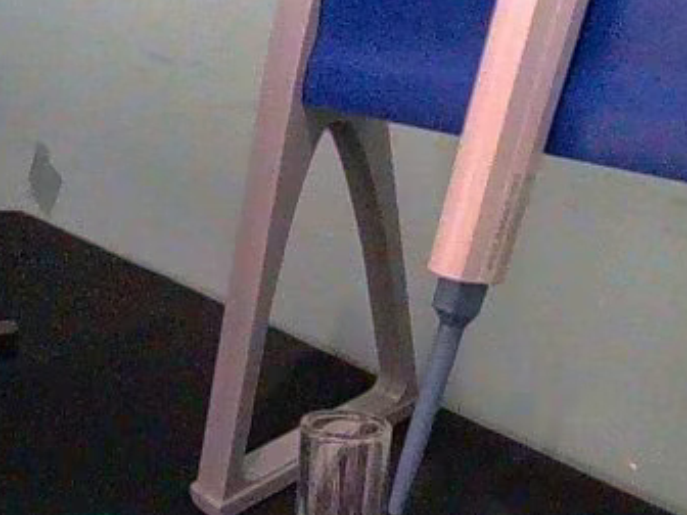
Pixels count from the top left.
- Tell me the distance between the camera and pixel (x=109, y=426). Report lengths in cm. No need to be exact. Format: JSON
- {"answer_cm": 47}
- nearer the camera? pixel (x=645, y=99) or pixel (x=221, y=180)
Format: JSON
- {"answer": "pixel (x=645, y=99)"}
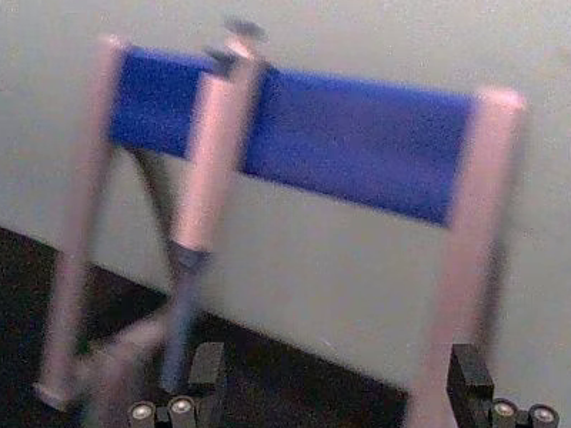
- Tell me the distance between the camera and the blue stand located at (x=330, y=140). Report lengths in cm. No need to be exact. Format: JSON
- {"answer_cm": 31}
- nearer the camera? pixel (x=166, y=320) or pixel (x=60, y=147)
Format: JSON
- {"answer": "pixel (x=166, y=320)"}
